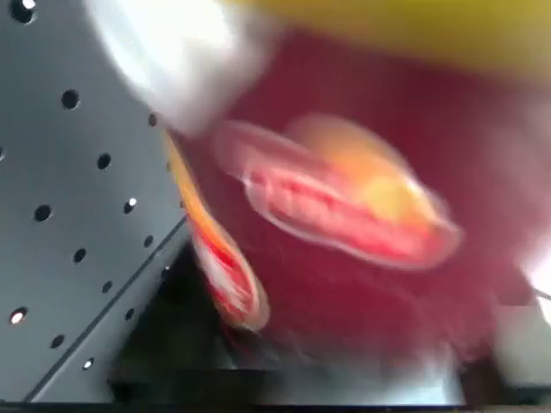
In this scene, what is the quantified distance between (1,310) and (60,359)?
0.125 ft

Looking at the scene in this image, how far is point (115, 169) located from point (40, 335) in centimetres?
5.9

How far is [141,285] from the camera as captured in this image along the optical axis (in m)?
0.165

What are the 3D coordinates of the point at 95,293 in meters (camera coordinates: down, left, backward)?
(0.031, 0.065, -0.140)

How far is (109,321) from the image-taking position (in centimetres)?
15.4

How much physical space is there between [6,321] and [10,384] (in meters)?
0.026

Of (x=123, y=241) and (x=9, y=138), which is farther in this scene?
(x=123, y=241)

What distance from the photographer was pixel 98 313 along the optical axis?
0.146 metres

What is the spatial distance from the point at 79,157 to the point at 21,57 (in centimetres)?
3.0

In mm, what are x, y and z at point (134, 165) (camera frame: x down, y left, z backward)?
(-14, 49, -135)

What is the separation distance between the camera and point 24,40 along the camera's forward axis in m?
0.089

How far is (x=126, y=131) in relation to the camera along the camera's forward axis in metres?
0.126

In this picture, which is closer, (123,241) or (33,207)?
(33,207)

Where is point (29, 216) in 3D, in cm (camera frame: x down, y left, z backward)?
(0.3, 6.7, -10.5)

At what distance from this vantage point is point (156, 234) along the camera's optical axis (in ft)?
0.529

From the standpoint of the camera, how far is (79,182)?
11.6 cm

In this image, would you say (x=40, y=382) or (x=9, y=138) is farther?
(x=40, y=382)

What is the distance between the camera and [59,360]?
13.7 cm

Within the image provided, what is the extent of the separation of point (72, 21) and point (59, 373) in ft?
0.387

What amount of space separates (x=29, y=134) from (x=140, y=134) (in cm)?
3.8

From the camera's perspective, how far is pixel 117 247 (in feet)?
0.464
